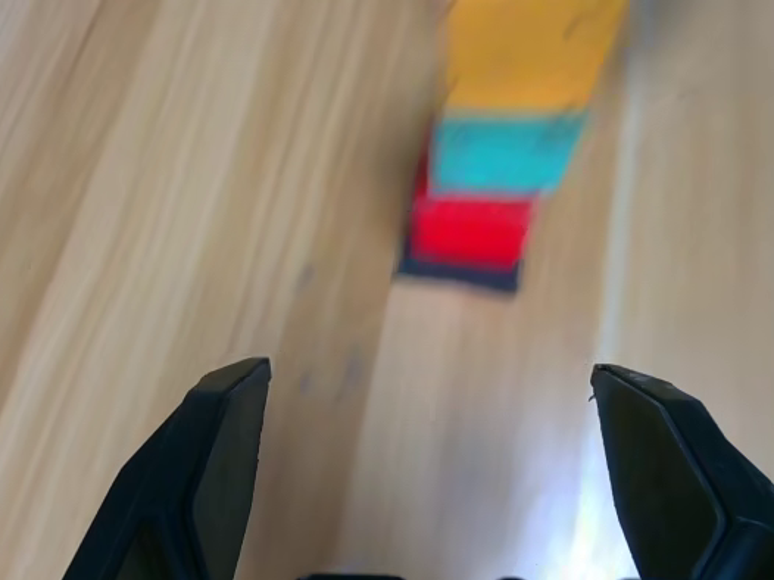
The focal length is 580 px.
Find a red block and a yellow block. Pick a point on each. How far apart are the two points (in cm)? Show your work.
Red block: pixel (458, 231), depth ≈ 19.4 cm
Yellow block: pixel (523, 55), depth ≈ 13.4 cm
Gap across the image ≈ 2.9 cm
Depth gap = 19.4 - 13.4 = 6.0 cm
Total distance = √(gap across the image² + depth gap²) = √(2.9² + 6.0²) = 6.7 cm
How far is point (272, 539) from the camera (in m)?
0.198
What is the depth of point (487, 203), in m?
0.175
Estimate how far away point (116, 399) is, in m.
0.216
